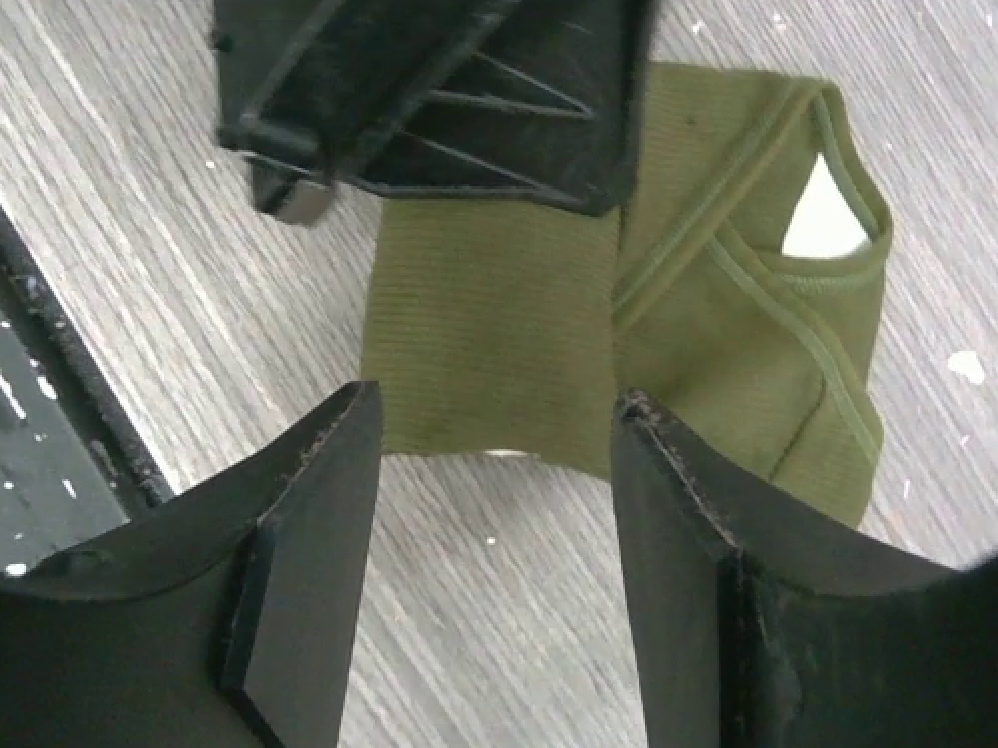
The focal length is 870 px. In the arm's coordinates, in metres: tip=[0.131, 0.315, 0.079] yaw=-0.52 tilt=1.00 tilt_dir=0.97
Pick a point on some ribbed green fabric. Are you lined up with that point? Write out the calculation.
Ribbed green fabric: pixel (544, 309)
Going straight down, the gripper lands at: (468, 406)
Error right in the image ≈ 0.017 m
Error up in the image ≈ 0.021 m
Image right, in the arm's axes = (cos(yaw), sin(yaw)) = (cos(-0.52), sin(-0.52)) = (0.868, -0.497)
Image up, in the arm's axes = (-sin(yaw), cos(yaw)) = (0.497, 0.868)
Move = error right · image right + error up · image up = 0.017 · (0.868, -0.497) + 0.021 · (0.497, 0.868) = (0.025, 0.010) m
New position = tip + move = (0.131, 0.315) + (0.025, 0.010) = (0.156, 0.325) m
Length of the move = √(0.025² + 0.010²) = 0.027 m
Lined up (within 0.02 m)? 0.027 ≥ 0.02, so no
